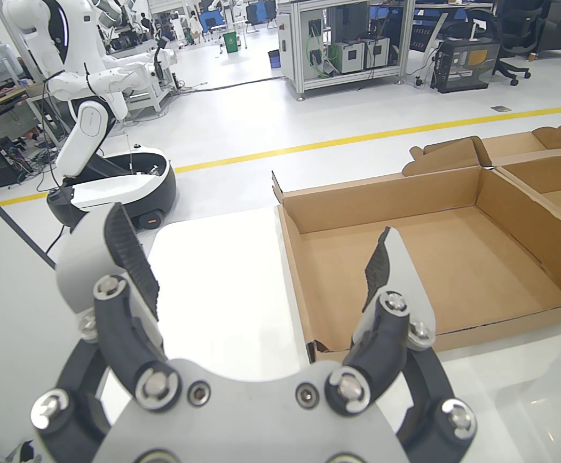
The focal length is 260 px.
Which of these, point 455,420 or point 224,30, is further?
point 224,30

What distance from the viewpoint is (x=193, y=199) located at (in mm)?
1746

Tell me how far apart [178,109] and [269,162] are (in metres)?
2.048

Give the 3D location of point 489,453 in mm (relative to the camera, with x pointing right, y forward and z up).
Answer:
(177, 217, -186)

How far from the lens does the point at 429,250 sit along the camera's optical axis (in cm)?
37.6

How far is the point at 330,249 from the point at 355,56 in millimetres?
3072

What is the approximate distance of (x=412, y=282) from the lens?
9.8cm

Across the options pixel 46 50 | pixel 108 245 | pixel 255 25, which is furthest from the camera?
pixel 255 25

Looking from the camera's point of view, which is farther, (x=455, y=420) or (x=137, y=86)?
(x=137, y=86)

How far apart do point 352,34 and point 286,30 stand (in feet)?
2.771

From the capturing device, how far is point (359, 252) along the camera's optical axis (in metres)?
0.387

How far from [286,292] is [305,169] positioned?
159.8cm

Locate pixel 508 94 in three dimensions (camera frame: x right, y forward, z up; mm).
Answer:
(2191, 2433, 1304)

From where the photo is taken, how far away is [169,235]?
0.457 meters

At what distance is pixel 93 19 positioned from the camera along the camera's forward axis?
1.000 m

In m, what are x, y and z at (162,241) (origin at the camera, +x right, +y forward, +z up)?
(-0.216, 0.449, -0.019)

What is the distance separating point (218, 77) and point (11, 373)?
4.562 metres

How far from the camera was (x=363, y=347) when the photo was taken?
75 mm

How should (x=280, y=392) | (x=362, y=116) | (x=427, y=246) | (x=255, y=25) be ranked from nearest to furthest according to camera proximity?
(x=280, y=392) → (x=427, y=246) → (x=362, y=116) → (x=255, y=25)

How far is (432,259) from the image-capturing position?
364mm

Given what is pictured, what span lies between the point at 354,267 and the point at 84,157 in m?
1.587

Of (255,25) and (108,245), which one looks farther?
(255,25)

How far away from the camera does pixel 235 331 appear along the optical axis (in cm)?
32.7
